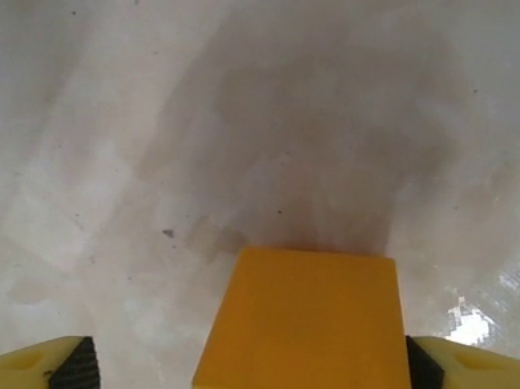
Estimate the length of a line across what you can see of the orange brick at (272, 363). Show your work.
True span: about 3.2 cm
Endpoints: (200, 363), (406, 363)
Apparent span = 406 - 200 = 206 px
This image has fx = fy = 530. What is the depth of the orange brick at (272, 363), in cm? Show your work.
Depth = focal length * true span / apparent span = 530 * 3.2 / 206 = 8.2 cm
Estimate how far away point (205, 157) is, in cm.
11.0
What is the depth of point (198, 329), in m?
0.129
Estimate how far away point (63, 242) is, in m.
0.126
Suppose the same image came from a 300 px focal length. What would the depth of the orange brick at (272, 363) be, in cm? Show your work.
Depth = focal length * true span / apparent span = 300 * 3.2 / 206 = 4.7 cm
